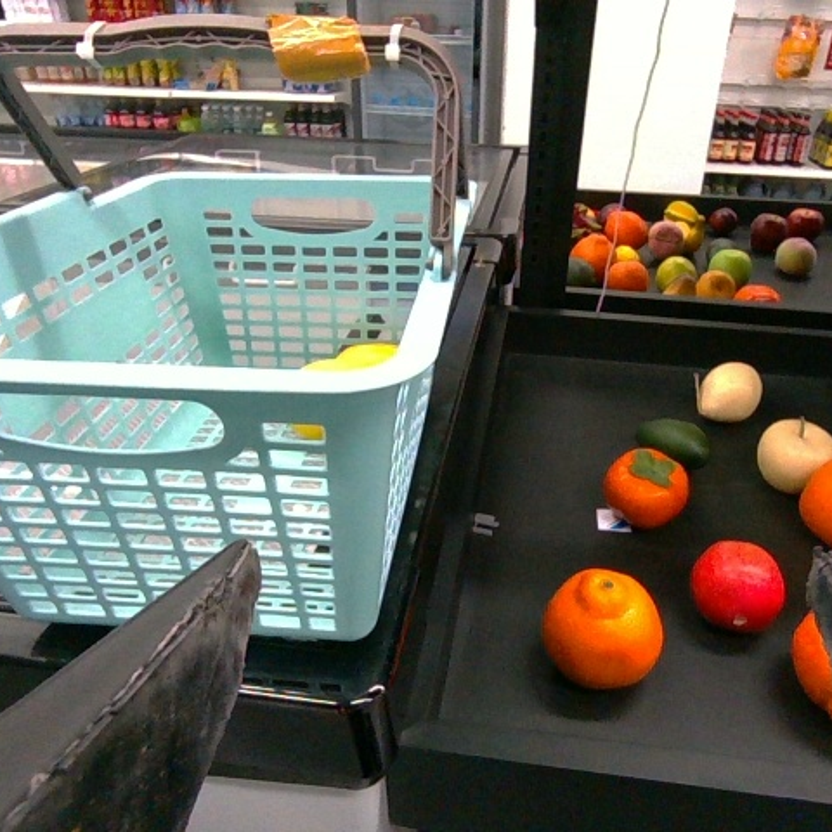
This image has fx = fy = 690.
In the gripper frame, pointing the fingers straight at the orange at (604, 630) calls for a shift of 9.0 centimeters right and 32.2 centimeters down.
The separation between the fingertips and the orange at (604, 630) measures 44.4 centimeters.
